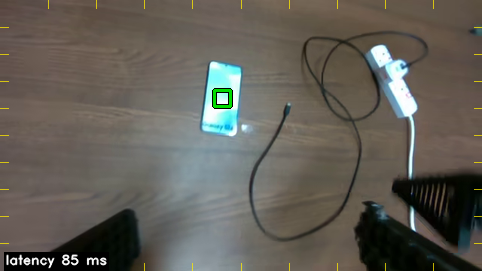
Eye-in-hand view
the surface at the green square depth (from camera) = 0.526 m
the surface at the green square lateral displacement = 0.042 m to the left
